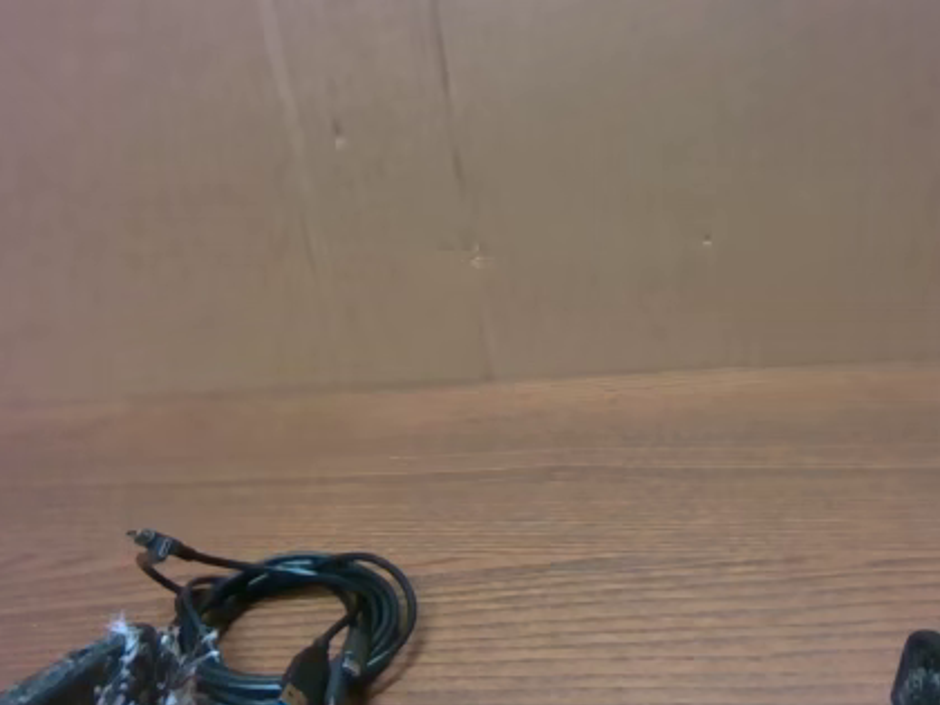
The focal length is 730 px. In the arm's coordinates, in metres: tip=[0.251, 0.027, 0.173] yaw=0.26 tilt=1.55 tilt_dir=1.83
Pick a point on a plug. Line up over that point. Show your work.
Plug: at (305, 679)
Spot straight below the gripper: below the picture
Gap right in the picture ≈ -0.128 m
Gap up in the picture ≈ 0.164 m
Picture right, in the arm's axes = (cos(yaw), sin(yaw)) = (cos(0.26), sin(0.26)) = (0.966, 0.257)
Picture up, in the arm's axes = (-sin(yaw), cos(yaw)) = (-0.257, 0.966)
Move = gap right × picture right + gap up × picture up = -0.128 × (0.966, 0.257) + 0.164 × (-0.257, 0.966) = (-0.166, 0.126) m
New position = tip + move = (0.251, 0.027) + (-0.166, 0.126) = (0.085, 0.153) m
Length of the move = √((-0.166)² + 0.126²) = 0.208 m
Lined up already (within 0.02 m)? 0.208 ≥ 0.02, so no
